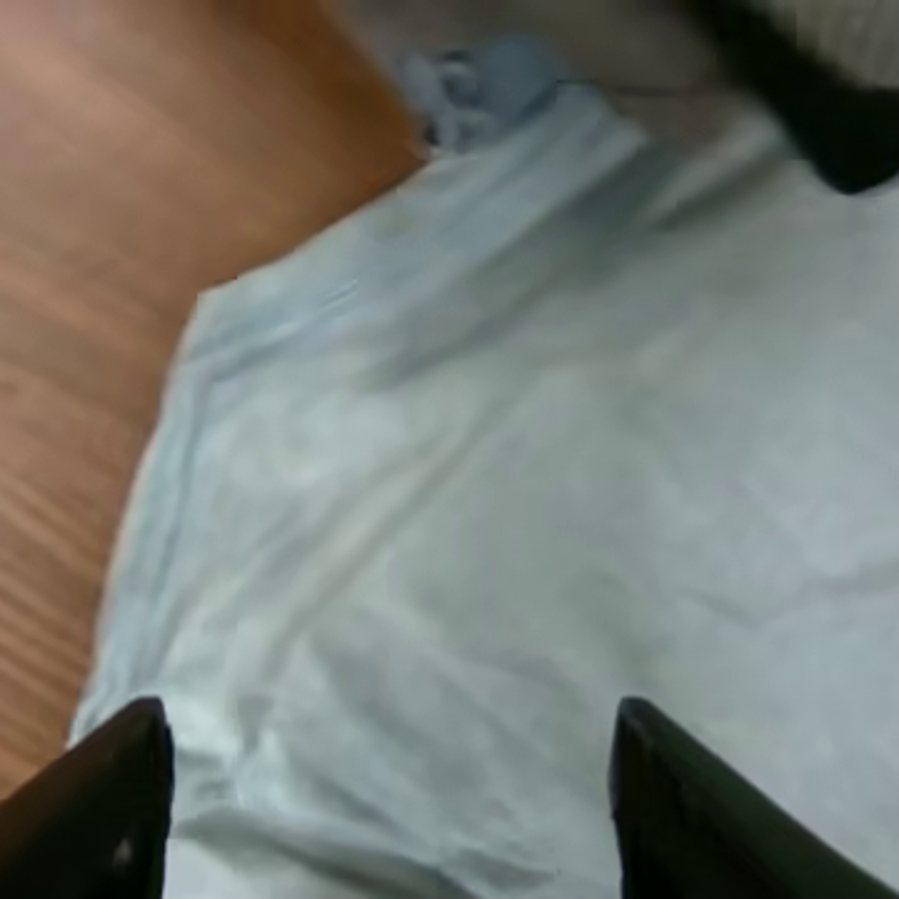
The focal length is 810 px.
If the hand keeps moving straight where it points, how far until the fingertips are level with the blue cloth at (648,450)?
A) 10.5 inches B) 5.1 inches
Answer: B
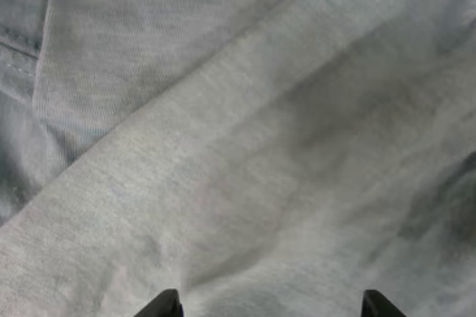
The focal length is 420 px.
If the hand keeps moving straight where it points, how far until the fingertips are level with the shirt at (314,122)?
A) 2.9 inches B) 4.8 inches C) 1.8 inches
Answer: C
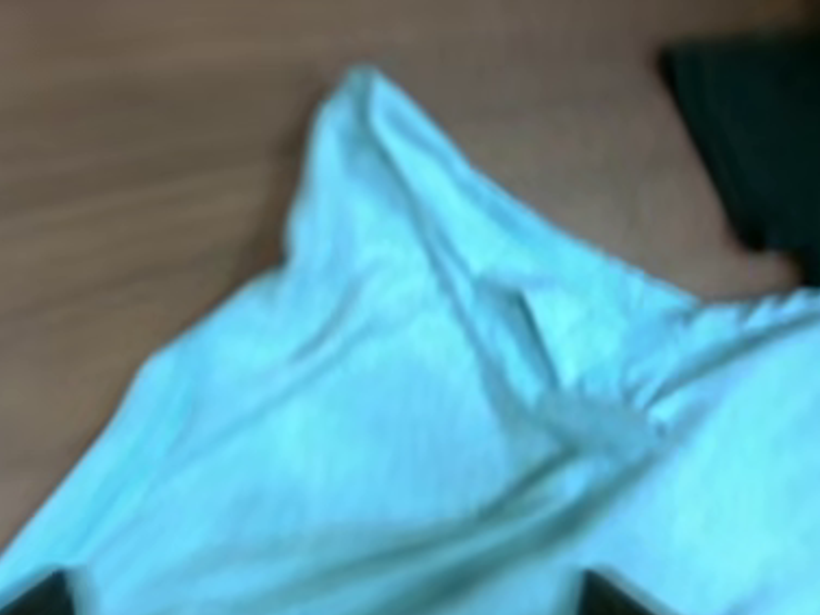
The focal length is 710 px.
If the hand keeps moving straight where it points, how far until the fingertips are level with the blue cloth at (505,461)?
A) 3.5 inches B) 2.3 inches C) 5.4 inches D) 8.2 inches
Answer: D
